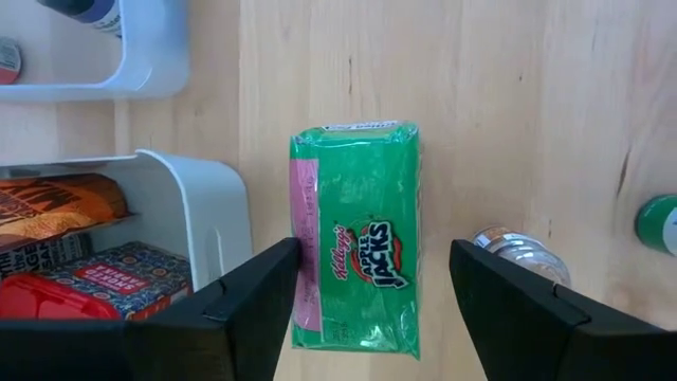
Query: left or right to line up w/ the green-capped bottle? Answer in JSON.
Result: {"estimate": "right"}
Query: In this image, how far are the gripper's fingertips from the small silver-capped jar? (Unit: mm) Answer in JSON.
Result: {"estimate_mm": 98}
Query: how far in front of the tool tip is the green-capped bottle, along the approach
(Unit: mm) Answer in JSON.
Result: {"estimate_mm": 72}
